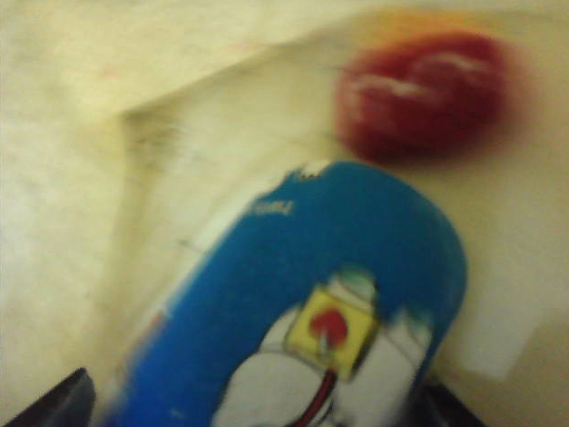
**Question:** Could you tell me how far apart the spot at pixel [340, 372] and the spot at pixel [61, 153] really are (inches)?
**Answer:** About 6.6 inches.

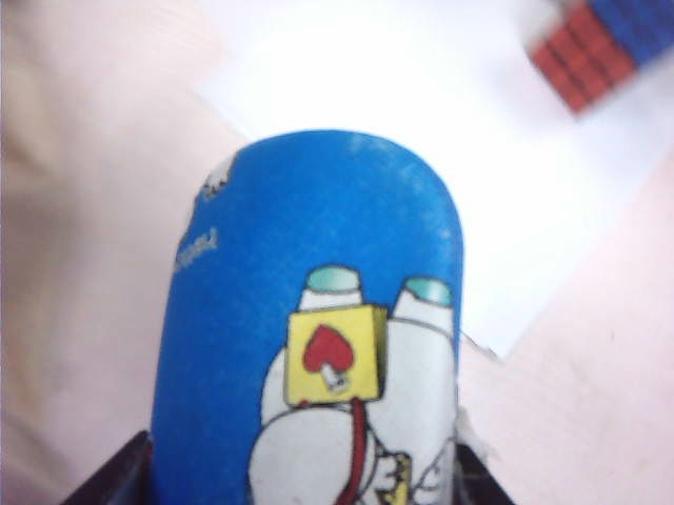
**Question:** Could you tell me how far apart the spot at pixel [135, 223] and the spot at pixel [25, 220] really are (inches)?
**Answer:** About 2.1 inches.

